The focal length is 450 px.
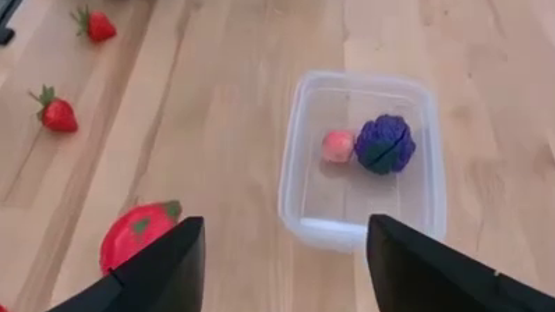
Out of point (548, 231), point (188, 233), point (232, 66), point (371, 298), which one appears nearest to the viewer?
point (188, 233)

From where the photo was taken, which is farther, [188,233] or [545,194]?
[545,194]

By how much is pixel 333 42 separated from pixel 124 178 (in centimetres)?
28.4

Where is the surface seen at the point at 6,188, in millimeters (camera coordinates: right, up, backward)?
(-249, -30, -394)

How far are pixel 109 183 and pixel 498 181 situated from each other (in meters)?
0.350

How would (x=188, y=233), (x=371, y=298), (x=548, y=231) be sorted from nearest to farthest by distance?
(x=188, y=233) → (x=371, y=298) → (x=548, y=231)

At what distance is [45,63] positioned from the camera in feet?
1.633

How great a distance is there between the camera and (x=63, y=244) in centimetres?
36.3

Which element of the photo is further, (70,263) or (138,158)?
(138,158)

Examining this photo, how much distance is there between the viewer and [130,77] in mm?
486

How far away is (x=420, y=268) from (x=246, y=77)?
427 millimetres

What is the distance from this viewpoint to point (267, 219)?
38.6cm

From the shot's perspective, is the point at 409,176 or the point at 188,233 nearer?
the point at 188,233

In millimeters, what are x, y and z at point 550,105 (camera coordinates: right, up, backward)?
(274, 51, -478)

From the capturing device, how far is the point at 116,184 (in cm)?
40.0

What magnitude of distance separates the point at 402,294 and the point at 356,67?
1.439ft

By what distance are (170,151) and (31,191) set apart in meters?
0.131

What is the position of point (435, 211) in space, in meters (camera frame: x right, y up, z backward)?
(0.133, -0.047, -0.394)

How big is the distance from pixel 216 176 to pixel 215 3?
0.881 ft

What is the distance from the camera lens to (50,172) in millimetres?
406

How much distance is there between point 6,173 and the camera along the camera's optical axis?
0.403m

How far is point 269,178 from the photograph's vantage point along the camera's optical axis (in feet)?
1.349

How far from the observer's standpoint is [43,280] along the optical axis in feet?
1.126
